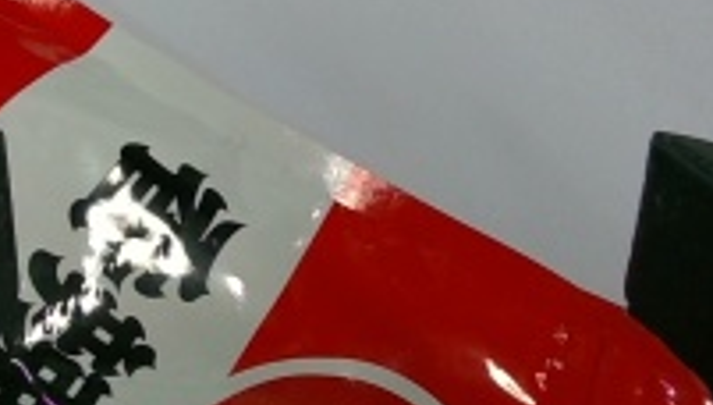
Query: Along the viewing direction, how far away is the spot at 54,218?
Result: 12.5 centimeters.
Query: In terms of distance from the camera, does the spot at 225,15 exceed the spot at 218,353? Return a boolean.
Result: True
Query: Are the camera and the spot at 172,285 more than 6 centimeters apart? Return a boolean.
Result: True
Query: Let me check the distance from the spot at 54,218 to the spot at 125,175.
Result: 1.5 centimeters.
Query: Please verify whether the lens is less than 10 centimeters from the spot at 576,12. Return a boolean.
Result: False
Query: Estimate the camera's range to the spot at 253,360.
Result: 13.1 centimeters.
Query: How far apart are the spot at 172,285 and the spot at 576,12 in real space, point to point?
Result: 12.9 centimeters.
